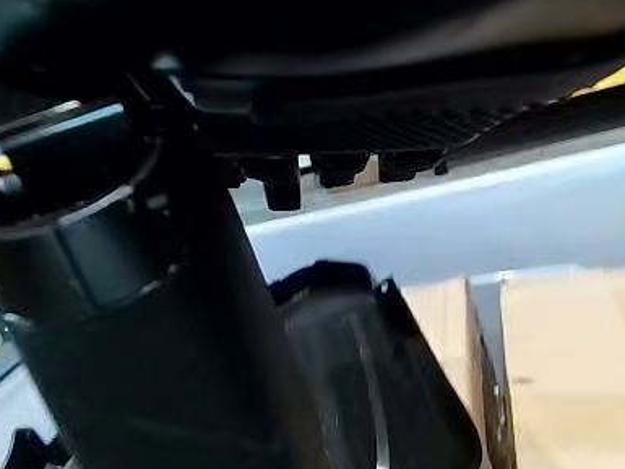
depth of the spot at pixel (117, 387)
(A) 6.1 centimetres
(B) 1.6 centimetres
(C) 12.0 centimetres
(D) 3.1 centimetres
A
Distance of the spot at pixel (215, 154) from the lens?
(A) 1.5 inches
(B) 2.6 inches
B
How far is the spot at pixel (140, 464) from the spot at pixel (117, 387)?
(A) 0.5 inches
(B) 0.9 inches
A
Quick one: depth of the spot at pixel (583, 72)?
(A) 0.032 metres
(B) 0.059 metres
B
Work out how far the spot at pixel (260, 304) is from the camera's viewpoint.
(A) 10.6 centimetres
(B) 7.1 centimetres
B
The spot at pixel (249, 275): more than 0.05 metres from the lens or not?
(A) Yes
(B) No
A
